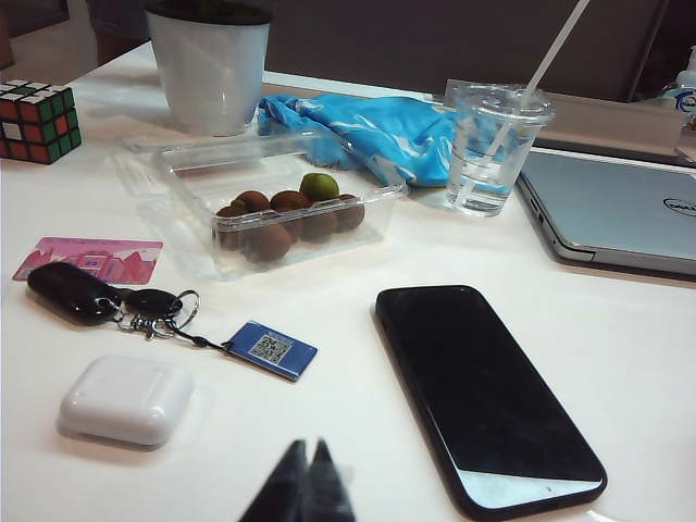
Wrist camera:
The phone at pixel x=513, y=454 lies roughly 19.0 centimeters from the fingertips.
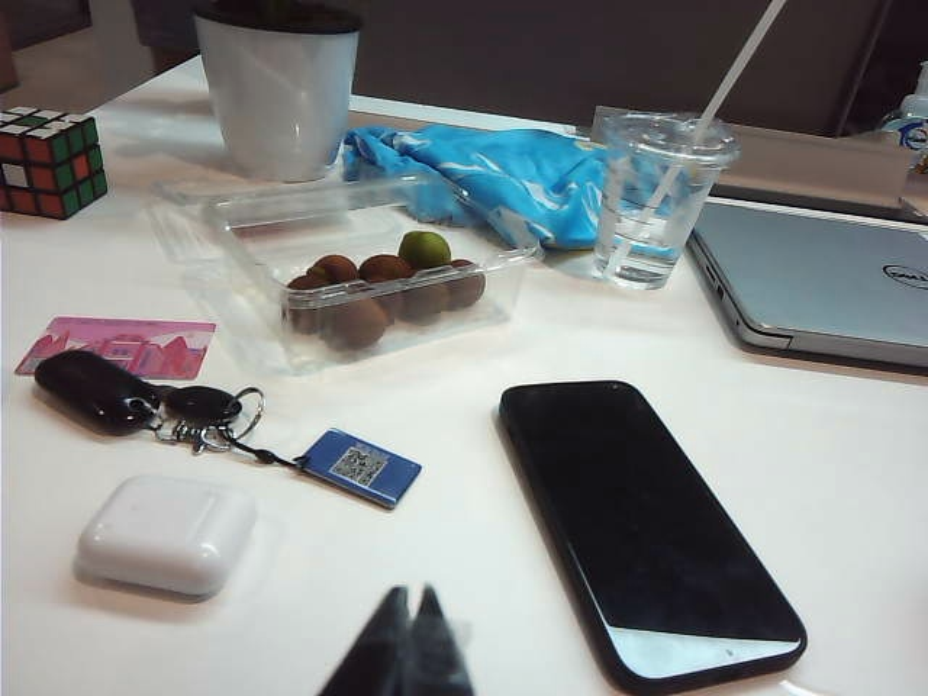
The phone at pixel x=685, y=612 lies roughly 18.9 centimeters from the fingertips.
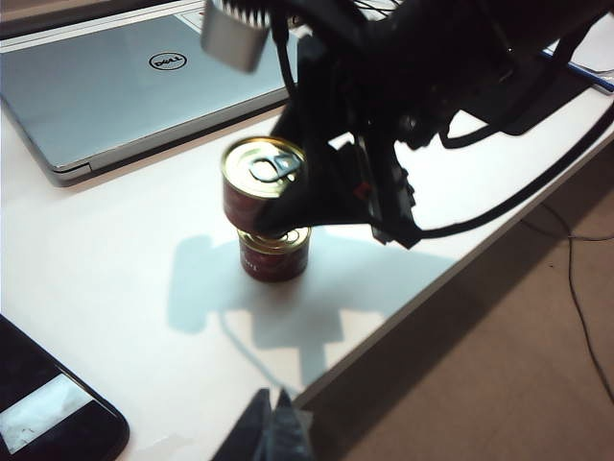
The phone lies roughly 20.6 centimeters from the fingertips.
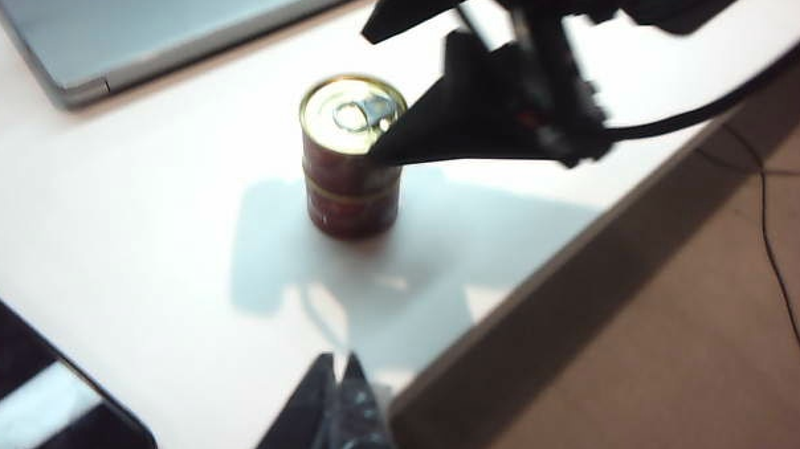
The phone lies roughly 22.5 centimeters from the fingertips.
